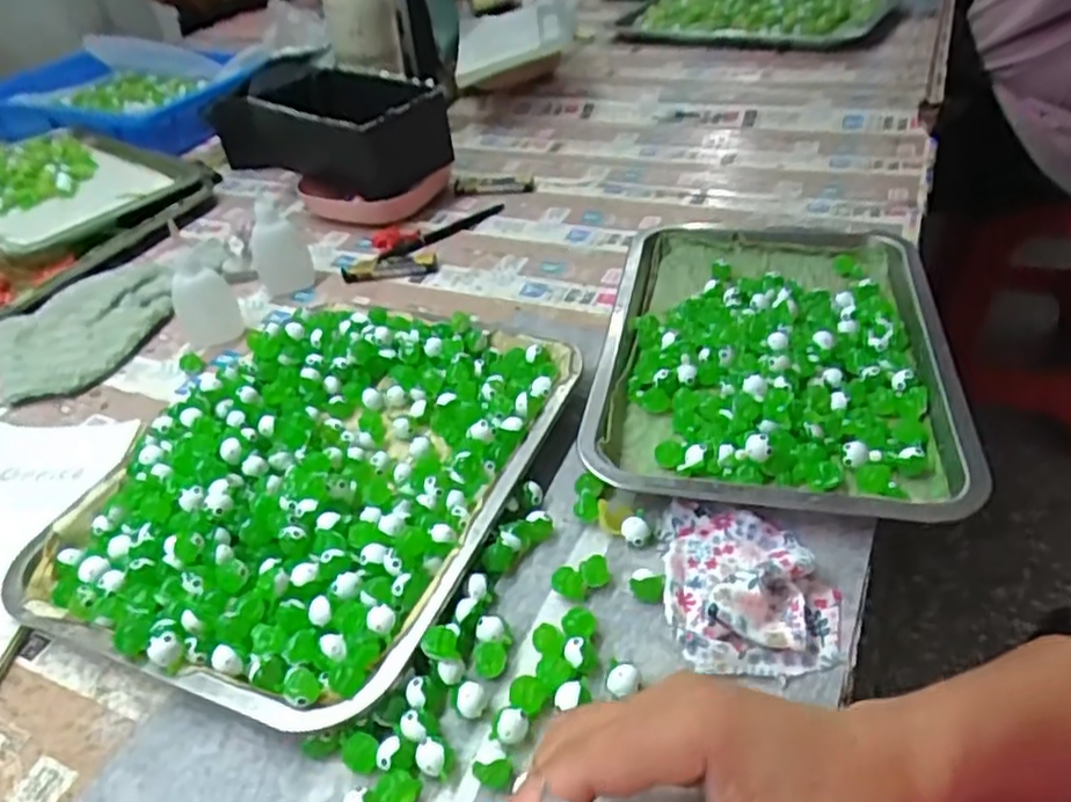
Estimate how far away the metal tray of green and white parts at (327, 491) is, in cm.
45.6
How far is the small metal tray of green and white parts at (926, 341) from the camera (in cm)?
49.8
